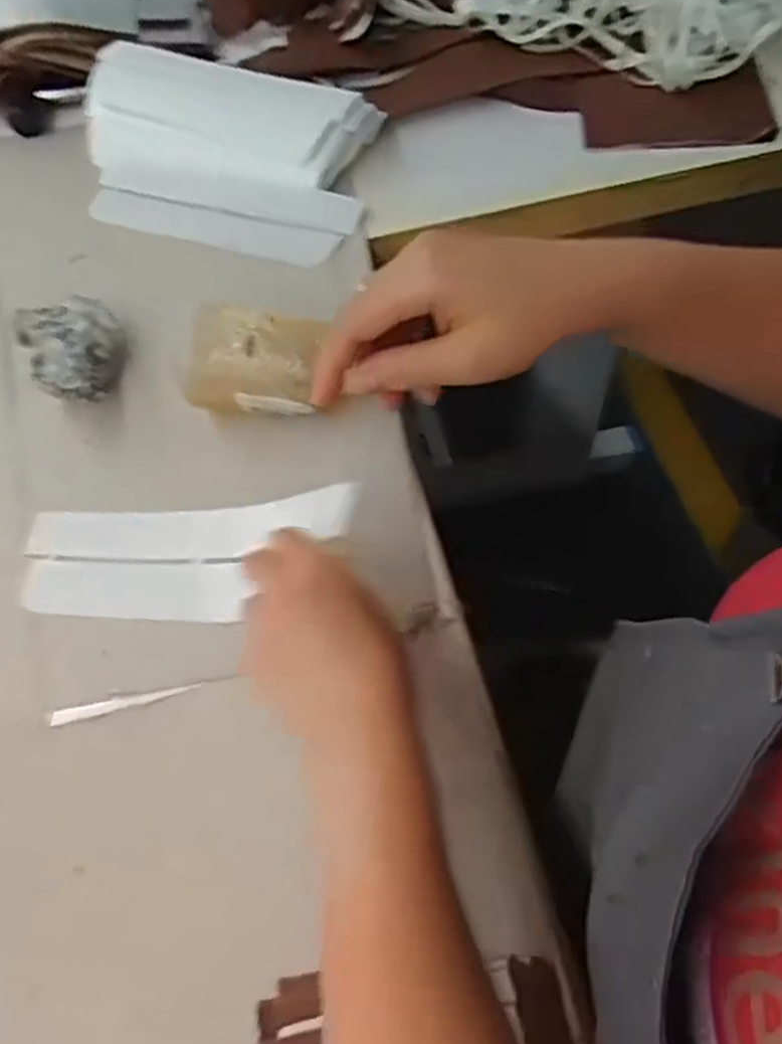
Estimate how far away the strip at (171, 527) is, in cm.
46.2
